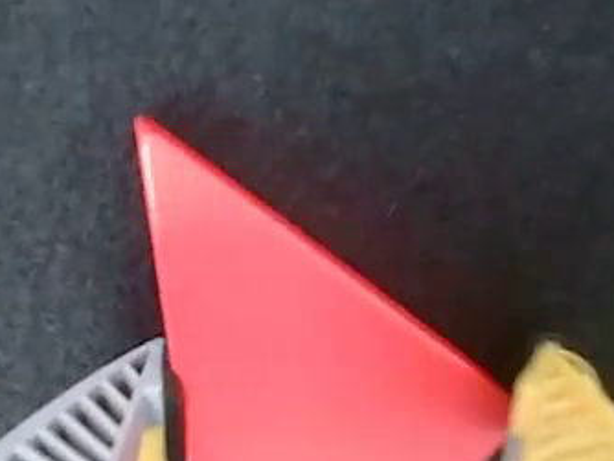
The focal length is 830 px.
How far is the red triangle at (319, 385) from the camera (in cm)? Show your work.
Actual size ≈ 4.0 cm
Edge pixels: (182, 407), (472, 361)
Size in pixels = √((472 − 182)² + (407 − 361)²) = 294 px
Depth = focal length × actual size ÷ size in pixels = 830 × 4.0 ÷ 294 = 11.3 cm
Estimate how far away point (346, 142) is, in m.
0.104
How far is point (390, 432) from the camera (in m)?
0.116
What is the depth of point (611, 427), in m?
0.101
